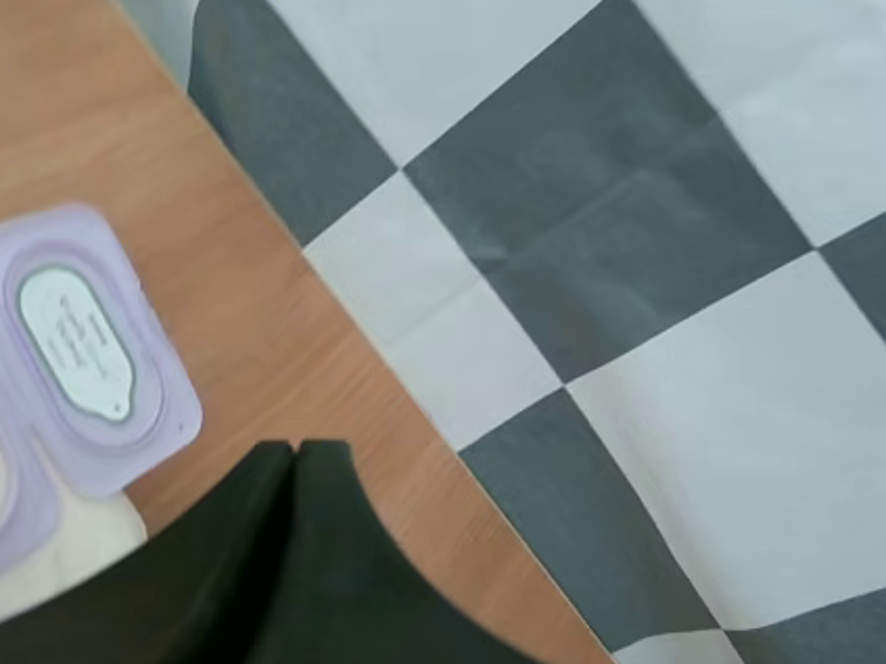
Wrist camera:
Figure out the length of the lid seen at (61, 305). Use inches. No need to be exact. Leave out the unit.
4
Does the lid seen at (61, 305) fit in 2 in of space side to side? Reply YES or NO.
NO.
